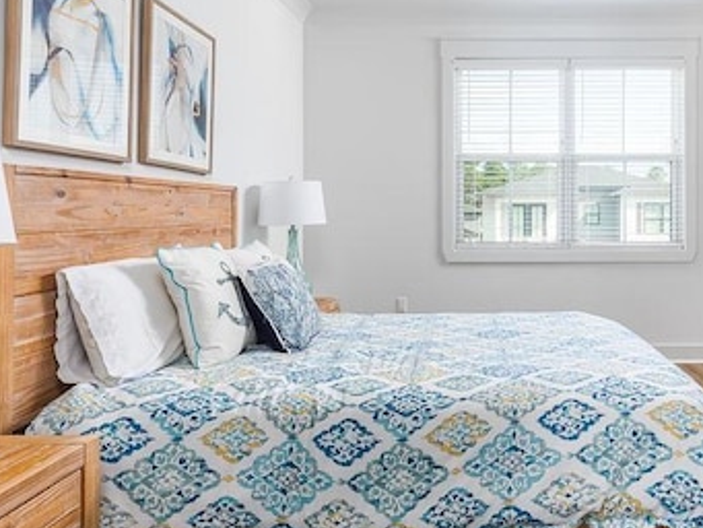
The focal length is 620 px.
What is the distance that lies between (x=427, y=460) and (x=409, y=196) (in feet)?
9.82

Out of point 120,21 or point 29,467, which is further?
point 120,21

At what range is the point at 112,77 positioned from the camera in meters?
2.36

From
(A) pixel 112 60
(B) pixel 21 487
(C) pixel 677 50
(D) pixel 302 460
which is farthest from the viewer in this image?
(C) pixel 677 50

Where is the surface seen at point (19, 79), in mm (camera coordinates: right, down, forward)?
(-911, -527, 1943)

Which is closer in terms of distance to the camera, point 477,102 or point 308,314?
point 308,314

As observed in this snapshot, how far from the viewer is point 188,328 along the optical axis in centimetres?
223

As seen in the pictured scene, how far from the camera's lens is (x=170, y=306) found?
7.55ft

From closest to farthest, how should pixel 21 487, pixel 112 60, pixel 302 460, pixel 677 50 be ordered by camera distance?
pixel 21 487 → pixel 302 460 → pixel 112 60 → pixel 677 50

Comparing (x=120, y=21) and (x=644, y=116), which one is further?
(x=644, y=116)

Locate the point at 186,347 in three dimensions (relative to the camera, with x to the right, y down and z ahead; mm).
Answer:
(-527, 272, 2248)

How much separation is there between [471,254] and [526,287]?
0.47 m

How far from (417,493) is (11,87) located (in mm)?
1595

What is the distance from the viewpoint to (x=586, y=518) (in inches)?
65.8

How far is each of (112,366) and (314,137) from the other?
2905 mm

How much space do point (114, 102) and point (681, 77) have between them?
12.1ft

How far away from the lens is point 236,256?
262 cm

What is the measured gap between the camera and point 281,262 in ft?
8.88

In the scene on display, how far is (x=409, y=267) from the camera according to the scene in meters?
4.58

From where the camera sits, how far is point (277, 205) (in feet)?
12.0

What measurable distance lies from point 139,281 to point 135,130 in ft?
2.10

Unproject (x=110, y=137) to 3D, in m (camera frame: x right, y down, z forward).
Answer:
(-0.82, -0.45, 2.37)

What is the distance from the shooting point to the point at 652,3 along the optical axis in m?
3.90
